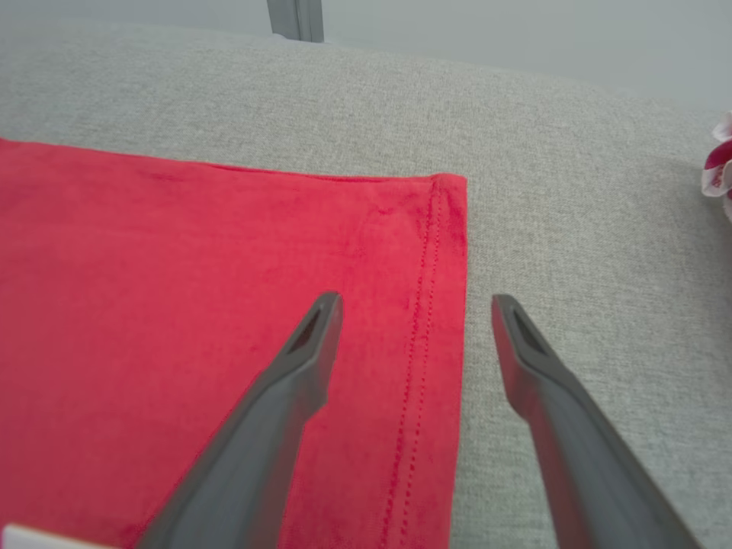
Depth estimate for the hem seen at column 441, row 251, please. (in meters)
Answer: 0.150 m
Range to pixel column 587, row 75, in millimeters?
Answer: 519 mm
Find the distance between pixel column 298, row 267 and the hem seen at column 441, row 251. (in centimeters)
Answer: 5.6 cm
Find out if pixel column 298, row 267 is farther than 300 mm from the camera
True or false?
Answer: False
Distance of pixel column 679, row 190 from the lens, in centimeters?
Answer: 18.4 cm
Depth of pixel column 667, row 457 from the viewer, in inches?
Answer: 4.3 in
